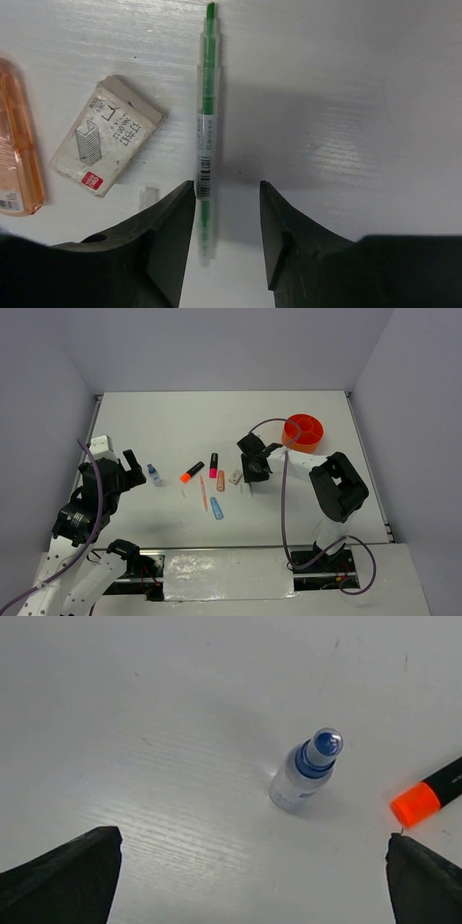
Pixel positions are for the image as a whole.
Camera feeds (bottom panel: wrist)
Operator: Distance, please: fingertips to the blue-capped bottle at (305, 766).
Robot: 15.0 centimeters.
